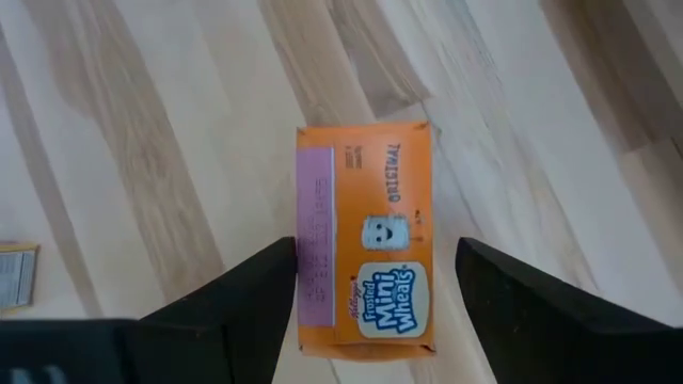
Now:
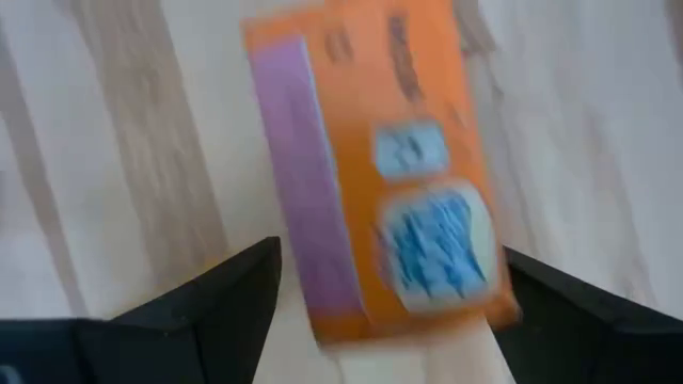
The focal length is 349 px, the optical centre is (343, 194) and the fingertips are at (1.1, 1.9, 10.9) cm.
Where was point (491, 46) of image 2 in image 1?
[425, 94]
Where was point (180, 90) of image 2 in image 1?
[181, 162]
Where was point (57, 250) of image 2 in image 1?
[89, 307]
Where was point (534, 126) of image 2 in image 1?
[471, 151]
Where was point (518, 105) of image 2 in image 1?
[455, 135]
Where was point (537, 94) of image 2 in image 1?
[469, 127]
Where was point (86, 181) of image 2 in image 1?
[111, 247]
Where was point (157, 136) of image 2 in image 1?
[165, 201]
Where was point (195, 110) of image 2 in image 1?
[194, 176]
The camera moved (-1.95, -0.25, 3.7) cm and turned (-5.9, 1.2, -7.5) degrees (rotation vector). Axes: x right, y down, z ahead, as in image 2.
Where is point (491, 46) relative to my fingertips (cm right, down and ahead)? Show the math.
Same point in image 1: (425, 94)
Lens distortion: small
With the camera's turn undone = (425, 94) rotated by (5.9, -1.2, 7.5) degrees = (435, 66)
Parallax in x = 435 - 491 = -56 px
Pixels from centre = 435 - 343 = 92 px
Depth = (focal length * move right - pixels from centre * move ahead) / parallax = (349 * (-1.95) - 92 * 3.7) / (-56) = (-680.55 - 340.4) / (-56) = -1020.95 / (-56) = 18.2 cm
Right of the camera = (x - centre x) * depth / focal length = (491 - 343) * 18.2 / 349 = 7.7 cm
Down from the camera = (y - centre y) * depth / focal length = (46 - 194) * 18.2 / 349 = -7.7 cm
From the fingertips = (right, down, depth) - fingertips = (7.7, -7.7, 18.2) - (1.1, 1.9, 10.9) = (6.6, -9.6, 7.3) cm
Would closing now pinch that exact spot? no
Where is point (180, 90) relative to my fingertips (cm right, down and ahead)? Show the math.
Same point in image 1: (181, 162)
Lens distortion: small
With the camera's turn undone = (181, 162) rotated by (5.9, -1.2, 7.5) degrees = (177, 103)
Parallax in y = 103 - 90 = 13 px
Pixels from centre = 103 - 194 = -91 px
Depth = (focal length * move down - pixels from centre * move ahead) / parallax = (349 * (-0.25) - (-91) * 3.7) / 13 = (-87.25 - (-336.7)) / 13 = 249.45 / 13 = 19.2 cm
Right of the camera = (x - centre x) * depth / focal length = (180 - 343) * 19.2 / 349 = -9.0 cm
Down from the camera = (y - centre y) * depth / focal length = (90 - 194) * 19.2 / 349 = -5.7 cm
From the fingertips = (right, down, depth) - fingertips = (-9.0, -5.7, 19.2) - (1.1, 1.9, 10.9) = (-10.1, -7.6, 8.3) cm
Would closing now pinch that exact spot? no
